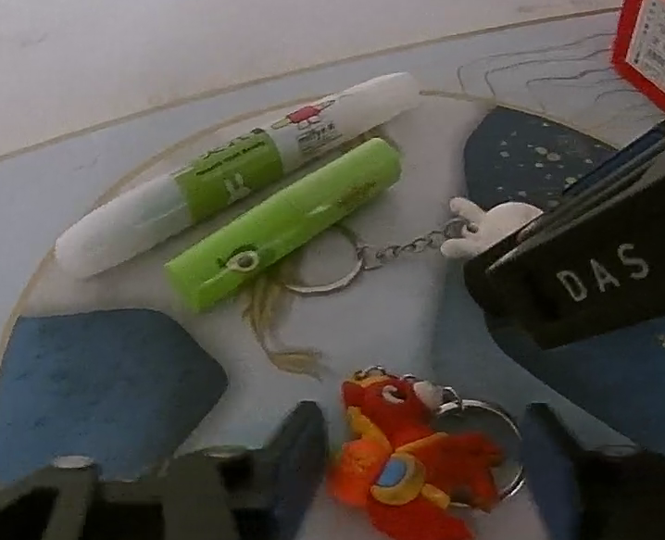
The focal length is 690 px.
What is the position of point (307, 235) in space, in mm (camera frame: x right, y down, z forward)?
(-8, -10, 209)

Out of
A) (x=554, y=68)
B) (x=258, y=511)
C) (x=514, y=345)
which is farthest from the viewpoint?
(x=554, y=68)

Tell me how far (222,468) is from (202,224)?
0.427 ft

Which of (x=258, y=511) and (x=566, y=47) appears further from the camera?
(x=566, y=47)

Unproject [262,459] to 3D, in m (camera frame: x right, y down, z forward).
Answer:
(-0.012, 0.031, 0.111)

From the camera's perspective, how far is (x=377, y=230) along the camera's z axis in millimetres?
222

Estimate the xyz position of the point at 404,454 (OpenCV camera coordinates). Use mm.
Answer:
(16, 42, 154)

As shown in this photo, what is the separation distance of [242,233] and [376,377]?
2.24 inches

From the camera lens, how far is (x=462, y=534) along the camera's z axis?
0.15 metres

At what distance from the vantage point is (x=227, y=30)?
0.31 m

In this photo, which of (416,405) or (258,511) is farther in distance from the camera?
(416,405)

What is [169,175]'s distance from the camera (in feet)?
0.71

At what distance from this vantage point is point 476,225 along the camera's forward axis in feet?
0.67

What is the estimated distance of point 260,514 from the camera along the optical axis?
100 mm

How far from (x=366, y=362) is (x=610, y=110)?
0.524ft

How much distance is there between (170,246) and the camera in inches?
8.62

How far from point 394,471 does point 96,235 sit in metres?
0.12

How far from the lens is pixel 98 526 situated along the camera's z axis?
0.292ft

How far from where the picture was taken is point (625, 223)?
11.3 cm

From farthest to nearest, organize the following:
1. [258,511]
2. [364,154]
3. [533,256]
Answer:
[364,154], [533,256], [258,511]

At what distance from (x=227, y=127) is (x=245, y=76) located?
35 mm
